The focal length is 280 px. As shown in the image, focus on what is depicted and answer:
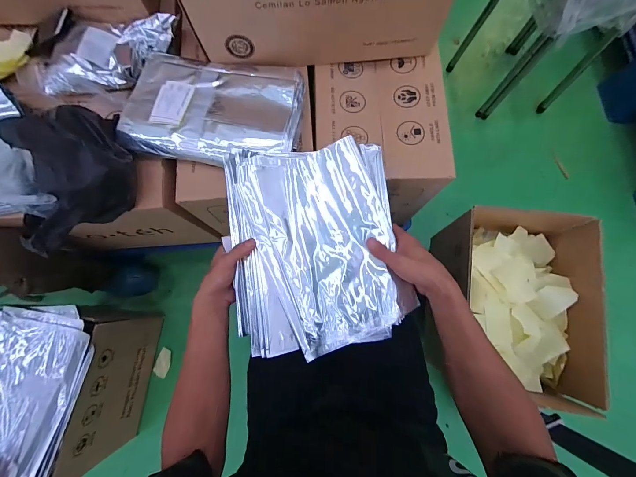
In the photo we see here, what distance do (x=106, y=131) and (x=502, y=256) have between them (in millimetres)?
841

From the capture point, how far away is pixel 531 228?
664mm

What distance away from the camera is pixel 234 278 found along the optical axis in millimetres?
459

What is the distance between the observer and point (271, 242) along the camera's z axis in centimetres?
45.1

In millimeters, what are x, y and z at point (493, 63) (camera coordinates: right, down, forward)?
(727, -725, 1174)

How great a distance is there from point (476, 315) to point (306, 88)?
1.993ft

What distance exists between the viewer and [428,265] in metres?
0.419

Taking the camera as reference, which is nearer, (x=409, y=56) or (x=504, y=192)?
(x=409, y=56)

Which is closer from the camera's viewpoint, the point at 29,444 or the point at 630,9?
the point at 29,444

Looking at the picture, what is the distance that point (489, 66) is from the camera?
116.4 centimetres

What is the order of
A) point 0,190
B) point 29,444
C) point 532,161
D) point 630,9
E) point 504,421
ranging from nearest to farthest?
1. point 504,421
2. point 0,190
3. point 29,444
4. point 630,9
5. point 532,161

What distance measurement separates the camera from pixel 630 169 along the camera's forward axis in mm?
1030

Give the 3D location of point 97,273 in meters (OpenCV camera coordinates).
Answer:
(-0.661, 0.105, 0.854)

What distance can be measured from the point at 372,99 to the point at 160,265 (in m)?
0.845

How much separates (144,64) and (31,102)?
9.14 inches

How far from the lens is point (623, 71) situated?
1.027 metres

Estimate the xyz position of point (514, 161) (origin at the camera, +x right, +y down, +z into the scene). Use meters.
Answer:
(0.751, -0.295, 1.086)

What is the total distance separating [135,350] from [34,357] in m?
0.216

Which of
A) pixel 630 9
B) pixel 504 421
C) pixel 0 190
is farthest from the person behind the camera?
pixel 630 9

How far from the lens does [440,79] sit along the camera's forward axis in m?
0.581

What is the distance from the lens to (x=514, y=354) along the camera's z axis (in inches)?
24.13

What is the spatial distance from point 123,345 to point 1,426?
10.44 inches

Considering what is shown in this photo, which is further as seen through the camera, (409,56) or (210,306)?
(409,56)
